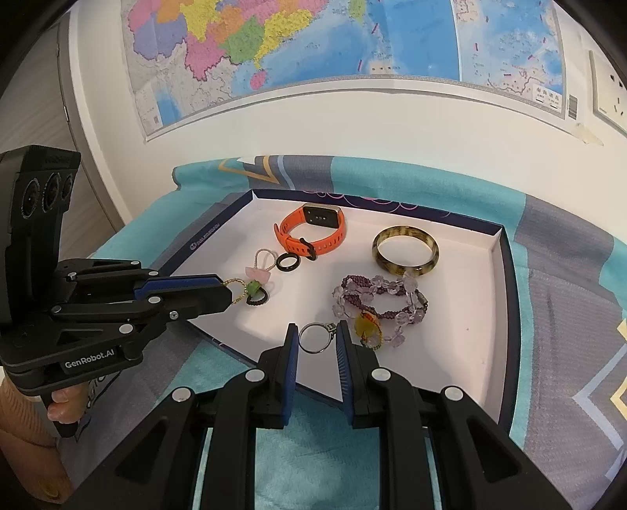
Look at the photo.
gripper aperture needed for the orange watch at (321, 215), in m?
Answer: 0.067
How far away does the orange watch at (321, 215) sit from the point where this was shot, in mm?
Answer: 243
